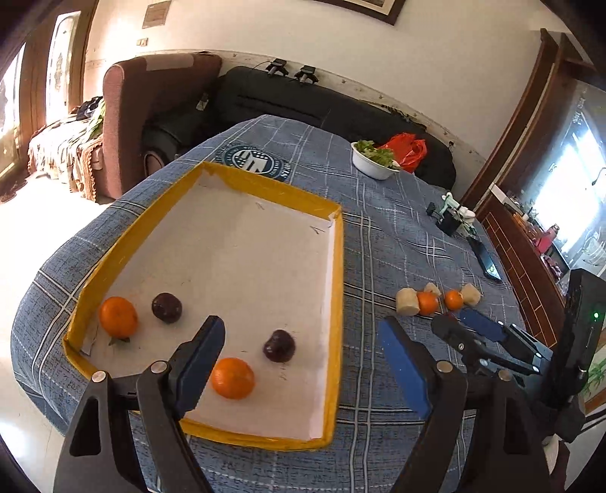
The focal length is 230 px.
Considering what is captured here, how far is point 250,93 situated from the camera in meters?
1.271

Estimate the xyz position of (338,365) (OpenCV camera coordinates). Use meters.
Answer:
(0.030, 0.090, 0.175)

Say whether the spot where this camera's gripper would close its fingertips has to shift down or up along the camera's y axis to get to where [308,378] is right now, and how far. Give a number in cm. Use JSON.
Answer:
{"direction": "down", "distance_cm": 8.1}

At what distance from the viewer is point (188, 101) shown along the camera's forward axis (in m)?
1.188

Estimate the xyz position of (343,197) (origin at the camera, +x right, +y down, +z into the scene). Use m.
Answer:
(0.080, -0.113, 0.439)

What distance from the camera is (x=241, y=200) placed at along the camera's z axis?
0.342 metres

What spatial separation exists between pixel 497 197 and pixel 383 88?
1104mm

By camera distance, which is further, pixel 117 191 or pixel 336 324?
pixel 117 191

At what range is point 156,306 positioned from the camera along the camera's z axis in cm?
17.2

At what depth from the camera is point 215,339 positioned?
94 millimetres

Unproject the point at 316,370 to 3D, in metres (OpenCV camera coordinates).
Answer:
(0.014, 0.111, 0.206)

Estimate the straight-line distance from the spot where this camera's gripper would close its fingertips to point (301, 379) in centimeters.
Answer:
10.3

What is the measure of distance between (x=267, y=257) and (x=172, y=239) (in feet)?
0.396

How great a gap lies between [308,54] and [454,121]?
4.045 feet

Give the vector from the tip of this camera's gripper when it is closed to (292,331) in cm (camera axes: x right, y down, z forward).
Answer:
(-0.9, 4.3, 9.7)

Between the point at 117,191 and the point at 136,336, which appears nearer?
the point at 136,336

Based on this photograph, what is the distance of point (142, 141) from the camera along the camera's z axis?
3.345 ft

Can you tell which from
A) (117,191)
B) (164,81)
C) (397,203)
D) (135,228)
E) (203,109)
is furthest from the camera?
(203,109)

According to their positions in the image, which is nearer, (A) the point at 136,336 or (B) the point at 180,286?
(A) the point at 136,336

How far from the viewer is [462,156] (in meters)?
1.477

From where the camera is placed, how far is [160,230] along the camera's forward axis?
0.809 feet

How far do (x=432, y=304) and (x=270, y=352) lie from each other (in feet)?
0.763

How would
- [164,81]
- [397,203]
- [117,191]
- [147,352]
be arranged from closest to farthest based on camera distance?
[147,352], [397,203], [164,81], [117,191]

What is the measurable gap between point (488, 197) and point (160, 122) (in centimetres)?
216.6

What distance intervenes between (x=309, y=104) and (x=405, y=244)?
4.372ft

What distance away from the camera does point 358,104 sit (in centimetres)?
132.2

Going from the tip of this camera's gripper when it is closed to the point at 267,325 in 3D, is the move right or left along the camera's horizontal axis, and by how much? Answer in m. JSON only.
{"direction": "left", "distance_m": 0.034}
